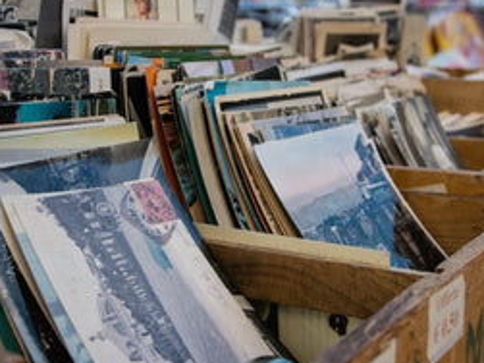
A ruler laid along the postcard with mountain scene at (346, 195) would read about 13 cm.
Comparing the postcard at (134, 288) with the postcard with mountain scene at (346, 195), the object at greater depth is the postcard with mountain scene.
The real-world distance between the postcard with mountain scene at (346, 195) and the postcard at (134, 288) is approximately 16 cm.
